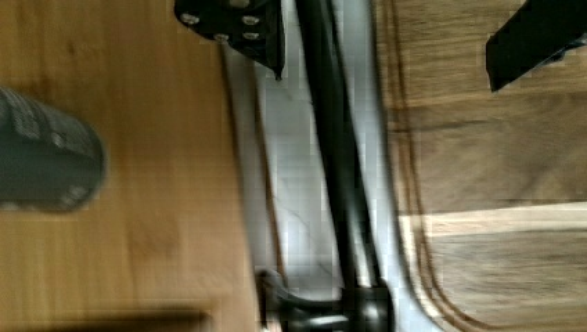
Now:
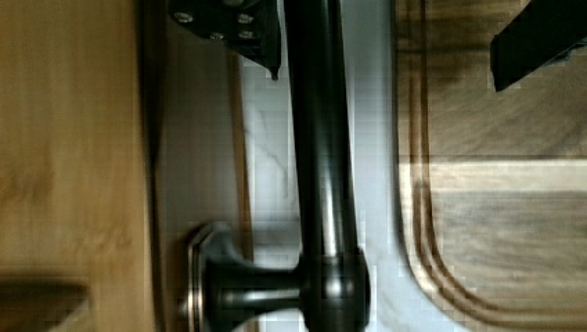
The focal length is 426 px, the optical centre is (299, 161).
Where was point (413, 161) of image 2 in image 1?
[410, 213]
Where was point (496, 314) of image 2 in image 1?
[488, 331]
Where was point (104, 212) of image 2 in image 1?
[218, 259]
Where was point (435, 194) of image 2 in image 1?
[430, 238]
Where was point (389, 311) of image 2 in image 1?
out of view
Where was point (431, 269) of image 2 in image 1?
[435, 298]
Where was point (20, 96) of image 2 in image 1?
[155, 183]
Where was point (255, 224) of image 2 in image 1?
[287, 275]
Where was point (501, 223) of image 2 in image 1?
[484, 258]
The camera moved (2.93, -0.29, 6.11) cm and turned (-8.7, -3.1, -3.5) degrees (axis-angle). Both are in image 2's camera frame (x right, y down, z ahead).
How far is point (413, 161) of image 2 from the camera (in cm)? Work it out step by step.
Same point in image 1: (410, 213)
Lens distortion: small
Without the rotation = (410, 213) rotated by (8.7, 3.1, 3.5) degrees = (433, 156)
Parallax in x = 433 - 413 = 20 px
Pixels from centre = 433 - 299 = 134 px
Depth = (focal length * move right - pixels from centre * move ahead) / parallax = (426 * 2.93 - 134 * 6.11) / 20 = (1248.18 - 818.74) / 20 = 429.44 / 20 = 21.5 cm
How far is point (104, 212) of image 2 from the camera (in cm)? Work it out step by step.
Same point in image 1: (218, 259)
Lens distortion: small
Without the rotation = (218, 259) rotated by (8.7, 3.1, 3.5) degrees = (239, 188)
Parallax in x = 239 - 104 = 135 px
Pixels from centre = 239 - 299 = -60 px
Depth = (focal length * move right - pixels from centre * move ahead) / parallax = (426 * 2.93 - (-60) * 6.11) / 135 = (1248.18 - (-366.6)) / 135 = 1614.78 / 135 = 12.0 cm
